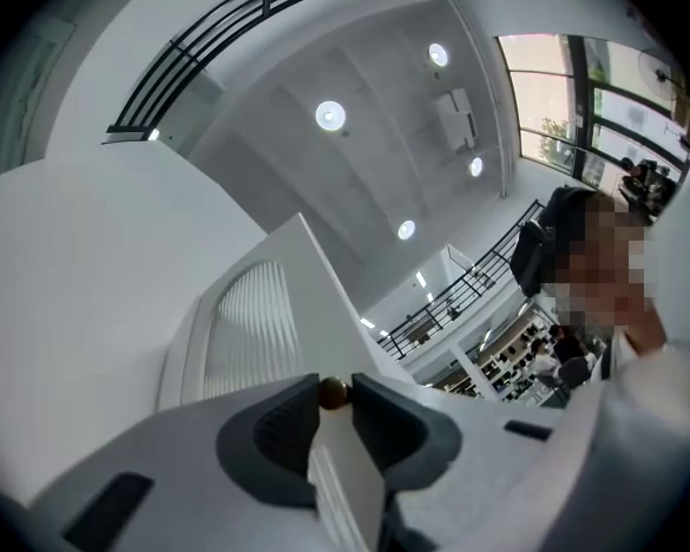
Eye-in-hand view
Question: distance camera the surface at [268, 191]
Answer: Estimated at 3.62 m.

Question: Is the surface at [313, 198] at a shallower depth than the surface at [247, 223]? Yes or no?
Answer: No.

Question: Can you tell me whether the surface at [275, 143] or the surface at [413, 296] is closer to the camera?
Answer: The surface at [275, 143] is the nearer one.

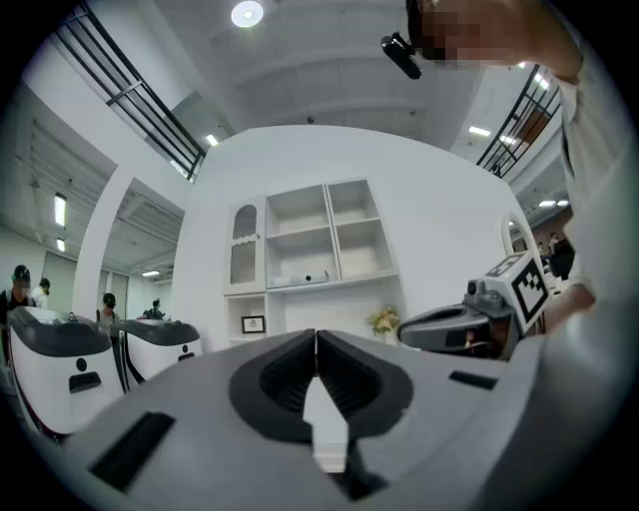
Question: distance camera the likeliest cabinet door at [244, 250]
Answer: Estimated at 0.86 m.

Question: Is the surface at [439, 282] at a shallower depth than the surface at [194, 191]? Yes or no?
Answer: Yes.

Question: Can you tell me whether the surface at [377, 300] or the surface at [217, 193] is closer to the camera?
Answer: The surface at [377, 300] is the nearer one.

